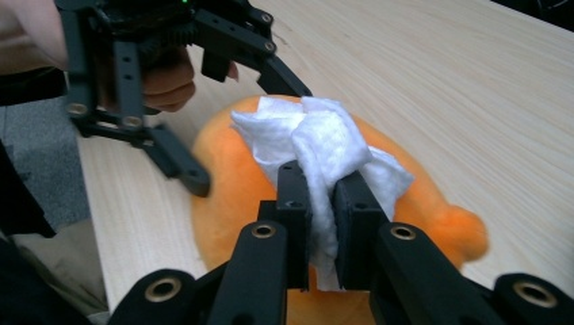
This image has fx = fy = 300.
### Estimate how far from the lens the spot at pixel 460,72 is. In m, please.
0.339 m.

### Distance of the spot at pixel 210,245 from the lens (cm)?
11.5 cm.

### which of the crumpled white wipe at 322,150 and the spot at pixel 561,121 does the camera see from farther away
The spot at pixel 561,121.

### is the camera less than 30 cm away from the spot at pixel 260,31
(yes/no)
Yes.

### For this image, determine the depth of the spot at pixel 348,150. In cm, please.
9.1 cm.

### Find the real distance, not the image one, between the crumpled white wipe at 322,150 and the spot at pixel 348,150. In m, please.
0.008 m.

